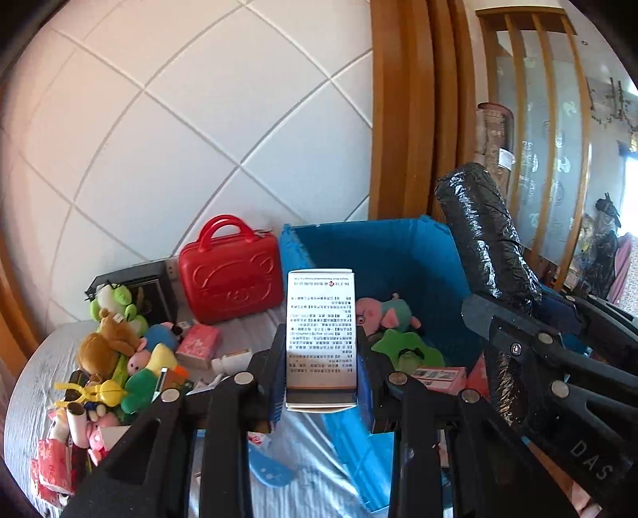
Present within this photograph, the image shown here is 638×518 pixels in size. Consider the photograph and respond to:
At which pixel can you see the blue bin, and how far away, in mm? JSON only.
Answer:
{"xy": [383, 255], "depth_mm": 650}

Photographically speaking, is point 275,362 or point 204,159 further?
point 204,159

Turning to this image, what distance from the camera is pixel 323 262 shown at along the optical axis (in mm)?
606

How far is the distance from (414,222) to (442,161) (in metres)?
0.337

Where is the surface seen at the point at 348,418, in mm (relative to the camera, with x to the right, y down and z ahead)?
(40, 187, 264)

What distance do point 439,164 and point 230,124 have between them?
722 millimetres

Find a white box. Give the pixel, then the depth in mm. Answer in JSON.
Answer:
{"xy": [321, 339], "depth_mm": 97}

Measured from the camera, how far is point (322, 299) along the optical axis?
0.334ft

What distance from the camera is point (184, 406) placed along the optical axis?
6.1cm

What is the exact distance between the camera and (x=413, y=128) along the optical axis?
2.205ft

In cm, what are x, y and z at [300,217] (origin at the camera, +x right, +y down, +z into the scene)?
(-5.4, -17.4, 80.7)

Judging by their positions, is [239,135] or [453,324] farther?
[239,135]

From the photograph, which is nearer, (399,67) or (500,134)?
(399,67)

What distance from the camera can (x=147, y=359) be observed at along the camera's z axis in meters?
0.441

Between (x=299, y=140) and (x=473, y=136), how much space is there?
708mm

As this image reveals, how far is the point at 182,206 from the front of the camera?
633mm

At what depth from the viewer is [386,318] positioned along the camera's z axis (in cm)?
62.0

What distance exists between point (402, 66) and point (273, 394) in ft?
2.986

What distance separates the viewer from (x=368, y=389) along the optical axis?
0.249ft
